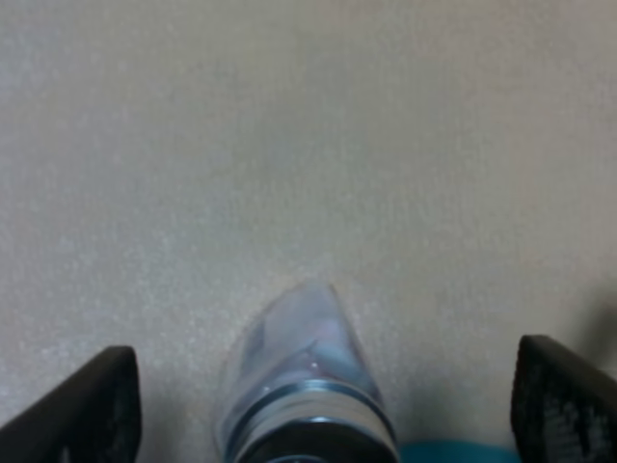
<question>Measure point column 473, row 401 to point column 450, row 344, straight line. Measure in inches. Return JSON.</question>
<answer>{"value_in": 0.8}</answer>
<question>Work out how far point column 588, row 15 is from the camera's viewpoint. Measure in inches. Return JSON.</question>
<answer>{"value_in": 6.8}</answer>
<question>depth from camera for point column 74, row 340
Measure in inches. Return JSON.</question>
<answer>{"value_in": 7.0}</answer>
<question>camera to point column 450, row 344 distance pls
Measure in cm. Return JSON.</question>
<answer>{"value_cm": 18.3}</answer>
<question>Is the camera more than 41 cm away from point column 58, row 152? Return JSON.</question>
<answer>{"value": false}</answer>
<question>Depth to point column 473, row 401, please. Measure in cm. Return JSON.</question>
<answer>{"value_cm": 18.5}</answer>
